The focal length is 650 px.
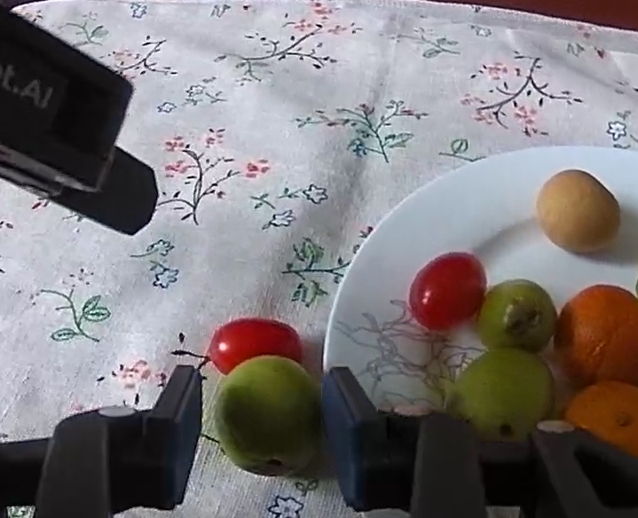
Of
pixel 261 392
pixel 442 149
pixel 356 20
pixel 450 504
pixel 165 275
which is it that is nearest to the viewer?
pixel 450 504

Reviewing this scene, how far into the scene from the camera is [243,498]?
17.4 centimetres

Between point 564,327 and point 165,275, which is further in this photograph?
point 165,275

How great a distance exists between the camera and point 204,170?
0.275m

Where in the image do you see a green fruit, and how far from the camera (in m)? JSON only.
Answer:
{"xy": [269, 415], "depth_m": 0.162}

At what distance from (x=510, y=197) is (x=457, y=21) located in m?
0.143

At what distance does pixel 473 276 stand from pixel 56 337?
0.458ft

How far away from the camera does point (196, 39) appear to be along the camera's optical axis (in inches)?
13.87

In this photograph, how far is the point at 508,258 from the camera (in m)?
0.227

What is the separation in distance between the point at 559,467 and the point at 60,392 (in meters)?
0.166

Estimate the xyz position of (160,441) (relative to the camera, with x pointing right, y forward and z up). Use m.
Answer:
(-0.025, 0.099, -0.029)

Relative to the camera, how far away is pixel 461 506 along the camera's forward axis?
2.88 inches

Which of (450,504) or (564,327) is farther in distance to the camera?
(564,327)

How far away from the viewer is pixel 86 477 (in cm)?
7.5

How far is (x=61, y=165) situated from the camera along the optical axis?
9.9 cm

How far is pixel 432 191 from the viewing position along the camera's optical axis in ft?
0.788

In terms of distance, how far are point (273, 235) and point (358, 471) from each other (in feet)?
0.490

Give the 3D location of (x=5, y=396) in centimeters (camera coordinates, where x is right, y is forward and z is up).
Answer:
(-10.1, 19.6, -4.6)
